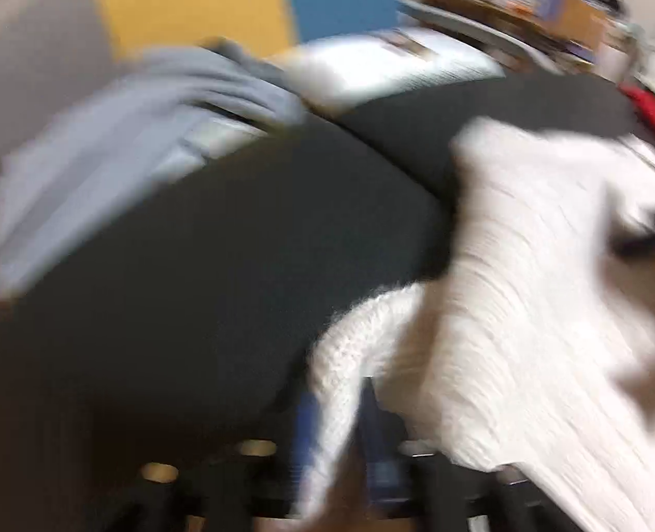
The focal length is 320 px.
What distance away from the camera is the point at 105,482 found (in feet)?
0.35

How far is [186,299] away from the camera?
0.16 meters

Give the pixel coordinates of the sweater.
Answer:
(524,277)

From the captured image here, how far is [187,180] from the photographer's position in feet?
0.72

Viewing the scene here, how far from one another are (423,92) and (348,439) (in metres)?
0.31

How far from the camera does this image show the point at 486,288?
0.12 meters

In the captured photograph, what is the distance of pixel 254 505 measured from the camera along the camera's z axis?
0.181 feet

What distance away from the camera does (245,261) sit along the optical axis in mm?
173

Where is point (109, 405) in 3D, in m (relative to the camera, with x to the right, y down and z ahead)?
(-0.119, 0.071, 0.130)

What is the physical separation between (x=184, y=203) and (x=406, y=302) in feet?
0.54

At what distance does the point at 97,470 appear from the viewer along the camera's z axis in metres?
0.11

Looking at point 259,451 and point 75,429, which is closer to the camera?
point 259,451

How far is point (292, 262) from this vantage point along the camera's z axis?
0.559 ft

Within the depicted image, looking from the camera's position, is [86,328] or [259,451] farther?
[86,328]

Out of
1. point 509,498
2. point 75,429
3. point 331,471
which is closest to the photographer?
point 509,498

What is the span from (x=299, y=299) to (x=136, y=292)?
10.2cm

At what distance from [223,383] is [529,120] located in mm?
348

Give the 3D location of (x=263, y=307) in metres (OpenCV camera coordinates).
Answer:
(-0.032, 0.020, 0.157)
